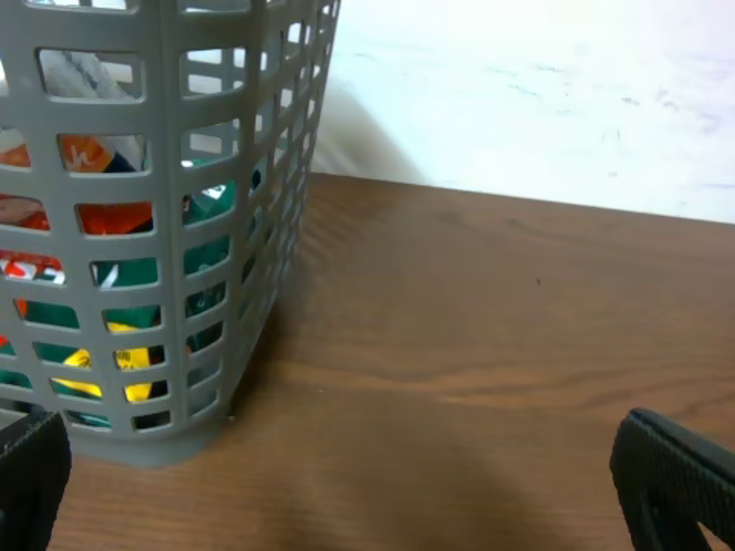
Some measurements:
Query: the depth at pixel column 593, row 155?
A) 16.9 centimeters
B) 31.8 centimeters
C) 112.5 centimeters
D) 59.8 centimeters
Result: D)
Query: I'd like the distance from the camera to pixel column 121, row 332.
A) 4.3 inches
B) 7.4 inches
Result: B)
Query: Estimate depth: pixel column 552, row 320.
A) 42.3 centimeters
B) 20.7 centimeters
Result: A)
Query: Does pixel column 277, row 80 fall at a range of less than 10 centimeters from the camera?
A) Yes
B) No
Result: B)
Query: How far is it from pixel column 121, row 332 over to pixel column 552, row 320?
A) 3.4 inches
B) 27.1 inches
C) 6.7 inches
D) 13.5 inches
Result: D)
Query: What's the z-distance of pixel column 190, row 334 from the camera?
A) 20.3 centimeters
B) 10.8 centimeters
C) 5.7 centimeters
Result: A)
